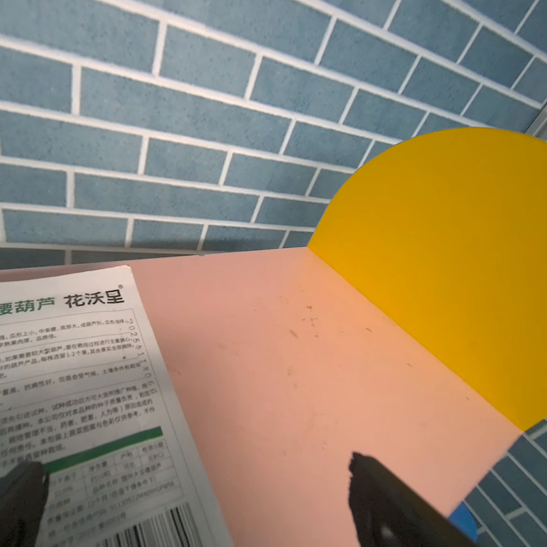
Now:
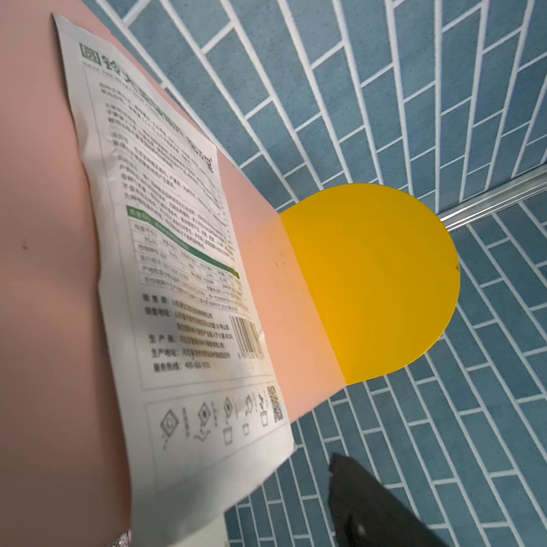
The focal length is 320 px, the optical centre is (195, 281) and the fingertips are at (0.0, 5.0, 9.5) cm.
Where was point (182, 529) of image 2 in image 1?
out of view
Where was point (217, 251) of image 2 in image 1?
[102, 428]
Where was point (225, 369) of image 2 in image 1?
out of view
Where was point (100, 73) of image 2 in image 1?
out of view
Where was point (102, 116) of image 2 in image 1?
out of view
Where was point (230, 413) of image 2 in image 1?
out of view
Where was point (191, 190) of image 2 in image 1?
[50, 375]
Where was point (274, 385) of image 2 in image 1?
out of view
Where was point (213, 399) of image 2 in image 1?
out of view
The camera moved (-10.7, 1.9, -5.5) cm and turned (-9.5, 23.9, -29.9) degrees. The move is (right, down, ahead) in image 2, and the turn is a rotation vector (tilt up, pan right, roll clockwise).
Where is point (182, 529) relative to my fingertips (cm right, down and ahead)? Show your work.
In image 1: out of view, so can't triangulate
Depth ≈ 7.7 cm
Right of the camera ≈ -0.3 cm
Down from the camera ≈ 5.6 cm
From the fingertips = (right, down, depth) − fingertips = (-0.3, 5.6, 7.7) − (0.0, 5.0, 9.5) = (-0.3, 0.6, -1.8) cm
Would the fingertips close on that exact spot? yes
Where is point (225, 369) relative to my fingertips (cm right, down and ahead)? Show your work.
In image 1: out of view, so can't triangulate
Depth ≈ 12.2 cm
Right of the camera ≈ 1.1 cm
Down from the camera ≈ 3.1 cm
From the fingertips = (right, down, depth) − fingertips = (1.1, 3.1, 12.2) − (0.0, 5.0, 9.5) = (1.1, -1.9, 2.7) cm
Would the fingertips close on that exact spot? no
